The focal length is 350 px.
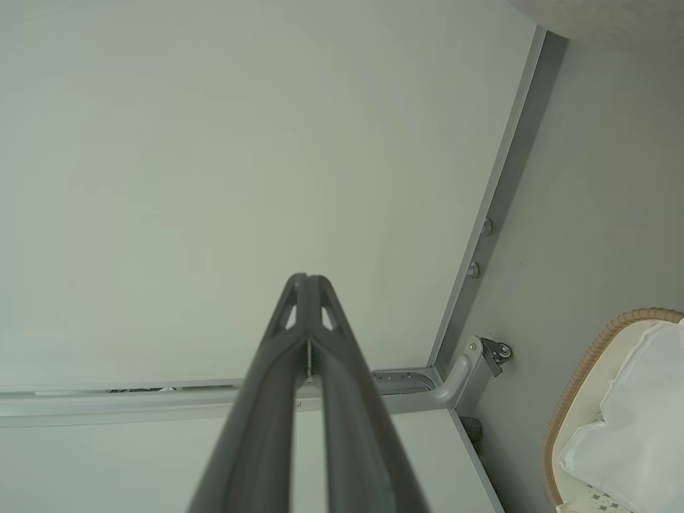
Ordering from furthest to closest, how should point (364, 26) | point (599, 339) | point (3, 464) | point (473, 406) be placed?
point (473, 406), point (3, 464), point (364, 26), point (599, 339)

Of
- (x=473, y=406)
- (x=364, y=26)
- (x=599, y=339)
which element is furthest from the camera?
(x=473, y=406)

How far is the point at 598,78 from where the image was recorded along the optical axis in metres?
0.555

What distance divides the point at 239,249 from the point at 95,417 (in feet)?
1.623

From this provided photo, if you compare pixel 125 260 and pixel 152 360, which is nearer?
pixel 125 260

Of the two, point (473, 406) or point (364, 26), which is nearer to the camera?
point (364, 26)

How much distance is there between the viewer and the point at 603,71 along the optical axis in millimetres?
544

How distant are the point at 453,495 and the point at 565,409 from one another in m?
0.364

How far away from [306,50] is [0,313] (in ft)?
2.534

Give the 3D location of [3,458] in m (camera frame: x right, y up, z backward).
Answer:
(-0.660, -0.400, -0.585)

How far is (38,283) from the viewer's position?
599 mm

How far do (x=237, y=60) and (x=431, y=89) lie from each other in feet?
1.014

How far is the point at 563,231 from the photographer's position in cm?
62.7

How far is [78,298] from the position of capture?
63.5 cm

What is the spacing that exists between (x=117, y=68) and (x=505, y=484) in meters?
1.059

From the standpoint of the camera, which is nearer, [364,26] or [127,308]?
[364,26]

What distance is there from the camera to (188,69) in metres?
0.493

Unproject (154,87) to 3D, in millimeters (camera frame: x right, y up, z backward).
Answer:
(-281, 256, -492)

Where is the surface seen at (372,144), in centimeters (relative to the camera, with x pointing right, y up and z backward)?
(5.2, 19.3, -61.3)

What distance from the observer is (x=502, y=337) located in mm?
785

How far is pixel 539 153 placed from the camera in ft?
2.218

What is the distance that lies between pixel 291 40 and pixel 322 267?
1.336 ft

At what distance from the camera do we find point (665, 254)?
1.554 ft
